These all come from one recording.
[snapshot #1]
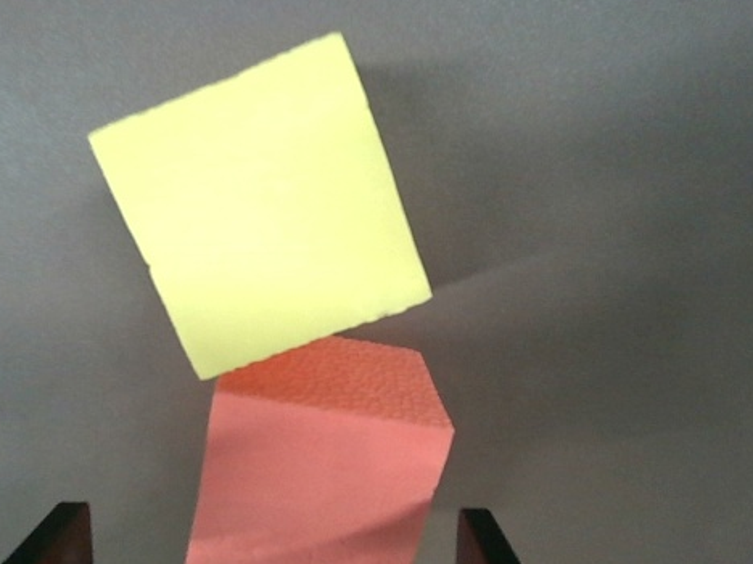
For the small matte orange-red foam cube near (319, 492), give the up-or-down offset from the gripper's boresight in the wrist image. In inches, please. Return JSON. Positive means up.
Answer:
{"up_in": 0.7}
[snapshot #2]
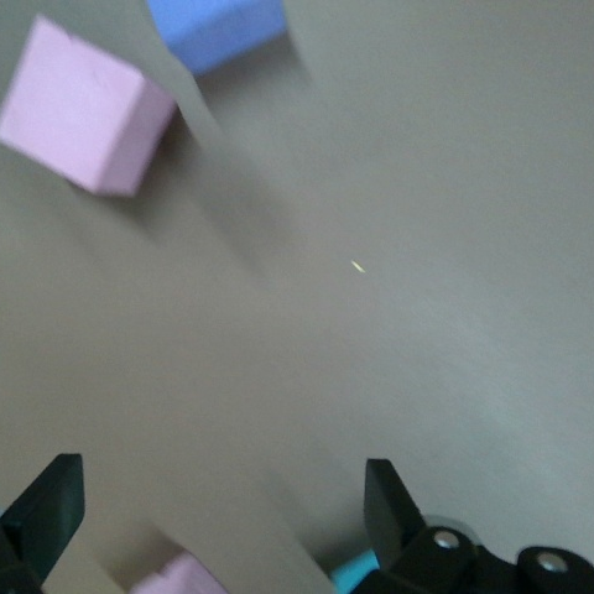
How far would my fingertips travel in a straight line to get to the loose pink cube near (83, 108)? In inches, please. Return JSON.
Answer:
{"value_in": 7.5}
